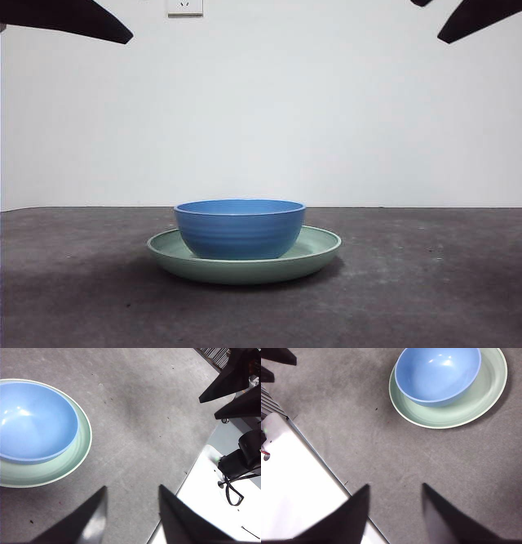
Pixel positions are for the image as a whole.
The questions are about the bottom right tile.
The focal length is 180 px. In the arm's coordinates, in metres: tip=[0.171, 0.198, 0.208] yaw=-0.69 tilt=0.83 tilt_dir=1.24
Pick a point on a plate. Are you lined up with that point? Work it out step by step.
Plate: at (473, 405)
Spot straight below the gripper: (436, 507)
Error right in the picture ≈ 0.075 m
Error up in the picture ≈ 0.158 m
Picture right, in the arm's axes = (cos(yaw), sin(yaw)) = (cos(-0.69), sin(-0.69)) = (0.771, -0.637)
Picture up, in the arm's axes = (-sin(yaw), cos(yaw)) = (0.637, 0.771)
Move = error right · picture right + error up · picture up = 0.075 · (0.771, -0.637) + 0.158 · (0.637, 0.771) = (0.158, 0.074) m
Target = tip + move = (0.171, 0.198) + (0.158, 0.074) = (0.329, 0.272) m
Length of the move = √(0.158² + 0.074²) = 0.174 m
Lined up (within 0.02 m)? 0.174 ≥ 0.02, so no
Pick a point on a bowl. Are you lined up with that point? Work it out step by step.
Bowl: at (438, 372)
Spot straight below the gripper: (436, 507)
Error right in the picture ≈ 0.025 m
Error up in the picture ≈ 0.240 m
Picture right, in the arm's axes = (cos(yaw), sin(yaw)) = (cos(-0.69), sin(-0.69)) = (0.771, -0.637)
Picture up, in the arm's axes = (-sin(yaw), cos(yaw)) = (0.637, 0.771)
Move = error right · picture right + error up · picture up = 0.025 · (0.771, -0.637) + 0.240 · (0.637, 0.771) = (0.172, 0.169) m
Target = tip + move = (0.171, 0.198) + (0.172, 0.169) = (0.343, 0.367) m
Length of the move = √(0.172² + 0.169²) = 0.241 m
Lined up (within 0.02 m)? 0.241 ≥ 0.02, so no
